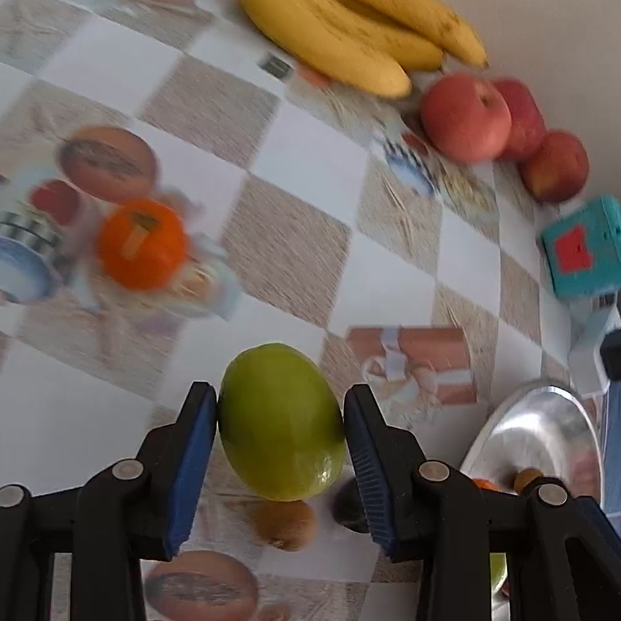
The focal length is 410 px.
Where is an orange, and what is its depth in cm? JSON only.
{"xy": [141, 245], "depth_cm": 14.4}
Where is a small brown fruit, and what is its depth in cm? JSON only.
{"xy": [285, 526], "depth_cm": 14.2}
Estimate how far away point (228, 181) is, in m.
0.20
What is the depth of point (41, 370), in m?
0.14
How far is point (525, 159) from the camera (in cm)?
32.4
